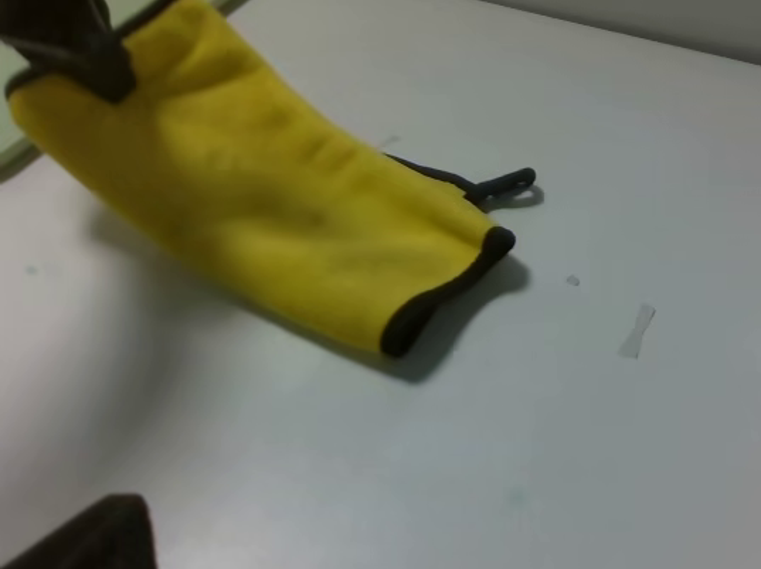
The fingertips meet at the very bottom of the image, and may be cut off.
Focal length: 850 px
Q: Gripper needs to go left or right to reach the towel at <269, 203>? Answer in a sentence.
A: Relative to the end effector, the towel at <269, 203> falls on the left.
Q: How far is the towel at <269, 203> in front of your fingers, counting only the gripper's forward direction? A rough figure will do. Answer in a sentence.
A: To be level with the towel at <269, 203>, the gripper must still advance 39 centimeters.
